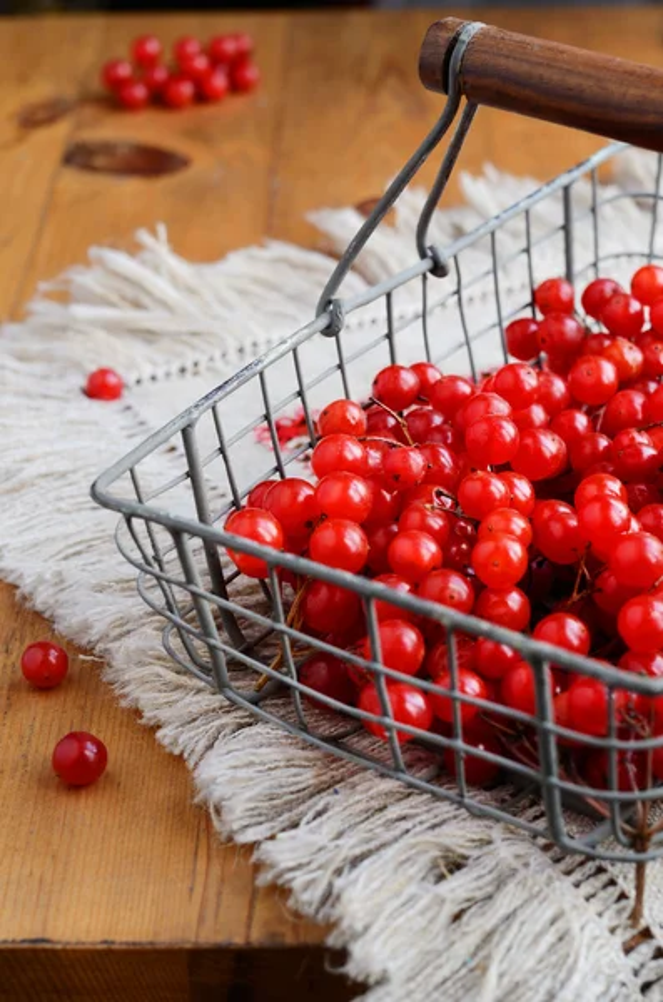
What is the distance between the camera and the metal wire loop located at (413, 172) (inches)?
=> around 11.9 in
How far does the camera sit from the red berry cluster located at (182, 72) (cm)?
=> around 49.8 cm
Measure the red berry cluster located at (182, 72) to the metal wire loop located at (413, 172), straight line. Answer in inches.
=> around 8.3 in
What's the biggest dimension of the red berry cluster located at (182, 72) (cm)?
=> around 3.8 cm
